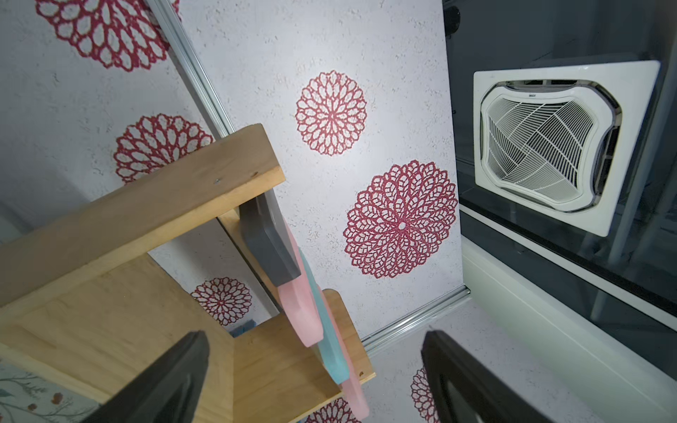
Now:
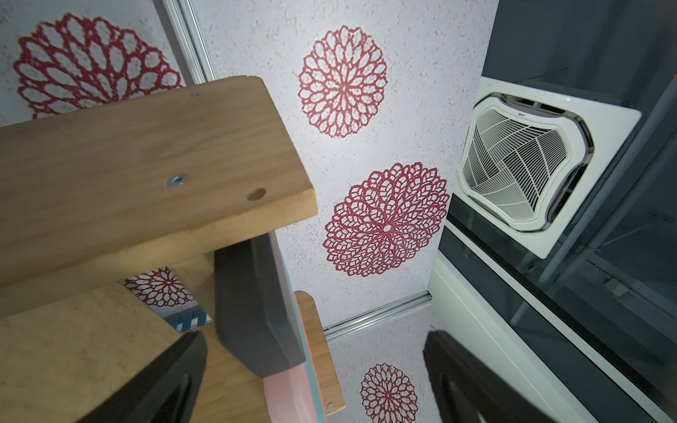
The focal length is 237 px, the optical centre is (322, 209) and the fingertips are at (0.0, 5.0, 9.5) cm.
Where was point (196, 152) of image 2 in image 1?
[226, 167]
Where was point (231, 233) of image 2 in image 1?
[245, 194]
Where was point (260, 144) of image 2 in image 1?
[258, 155]
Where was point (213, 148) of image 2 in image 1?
[234, 163]
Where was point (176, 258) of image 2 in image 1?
[220, 212]
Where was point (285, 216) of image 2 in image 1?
[269, 181]
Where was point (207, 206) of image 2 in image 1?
[232, 184]
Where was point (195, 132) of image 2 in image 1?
[225, 159]
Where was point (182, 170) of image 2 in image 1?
[219, 176]
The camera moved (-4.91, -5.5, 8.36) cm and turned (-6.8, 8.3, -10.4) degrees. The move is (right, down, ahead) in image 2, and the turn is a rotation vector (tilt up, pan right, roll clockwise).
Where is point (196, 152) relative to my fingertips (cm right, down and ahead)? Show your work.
Match in image 1: (226, 167)
Lens distortion: small
With the camera's turn undone = (226, 167) rotated by (6.8, -8.3, 10.4) degrees = (192, 111)
Disparity in y = 111 − 152 = -41 px
Pixels from centre = 111 − 209 = -98 px
Depth = (focal length × move down − pixels from centre × move ahead) / disparity = (237 × (-5.5) − (-98) × 8.36) / (-41) = (-1303.5 − (-819.28)) / (-41) = -484.22 / (-41) = 11.8 cm
Right of the camera = (x − centre x) × depth / focal length = (196 − 322) × 11.8 / 237 = -6.3 cm
Down from the camera = (y − centre y) × depth / focal length = (152 − 209) × 11.8 / 237 = -2.8 cm
Offset = (right, down, depth) − fingertips = (-6.3, -2.8, 11.8) − (0.0, 5.0, 9.5) = (-6.3, -7.8, 2.3) cm
Is that point where the fingertips would close? no
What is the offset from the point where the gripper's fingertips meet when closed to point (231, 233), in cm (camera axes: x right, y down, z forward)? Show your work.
Match in image 1: (245, 194)
Lens distortion: small
With the camera's turn undone = (245, 194) rotated by (6.8, -8.3, 10.4) degrees = (210, 146)
Disparity in y = 146 − 233 = -87 px
Pixels from centre = 146 − 209 = -63 px
Depth = (focal length × move down − pixels from centre × move ahead) / disparity = (237 × (-5.5) − (-63) × 8.36) / (-87) = (-1303.5 − (-526.68)) / (-87) = -776.82 / (-87) = 8.9 cm
Right of the camera = (x − centre x) × depth / focal length = (231 − 322) × 8.9 / 237 = -3.4 cm
Down from the camera = (y − centre y) × depth / focal length = (233 − 209) × 8.9 / 237 = 0.9 cm
Offset = (right, down, depth) − fingertips = (-3.4, 0.9, 8.9) − (0.0, 5.0, 9.5) = (-3.4, -4.1, -0.6) cm
Is that point where the fingertips would close? no
